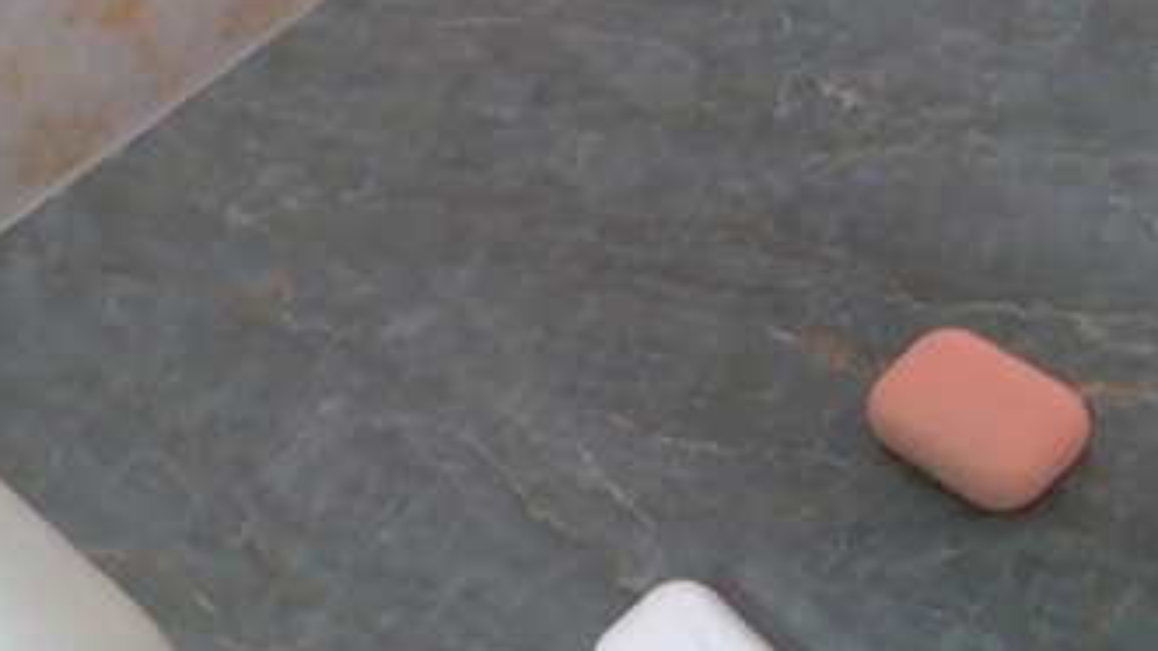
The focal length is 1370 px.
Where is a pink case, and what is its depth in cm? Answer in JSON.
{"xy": [984, 418], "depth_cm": 39.4}
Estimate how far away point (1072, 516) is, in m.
0.39
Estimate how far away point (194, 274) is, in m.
0.60
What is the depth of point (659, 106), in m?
0.57
